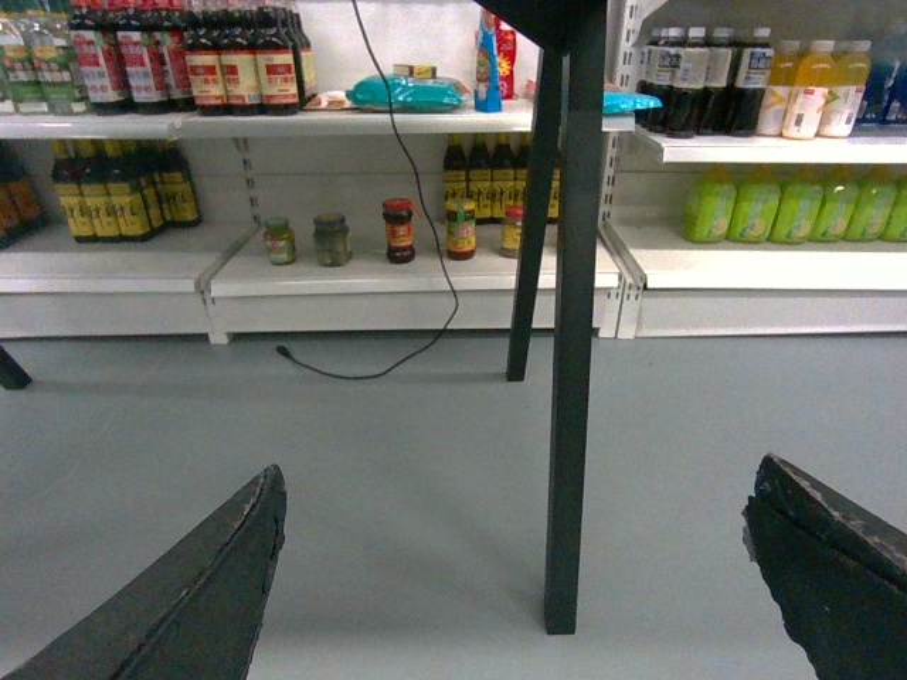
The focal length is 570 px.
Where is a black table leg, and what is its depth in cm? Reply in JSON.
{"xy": [581, 184], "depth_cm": 55.1}
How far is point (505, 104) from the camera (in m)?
1.257
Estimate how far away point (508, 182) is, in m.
1.489
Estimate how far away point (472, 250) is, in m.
1.311
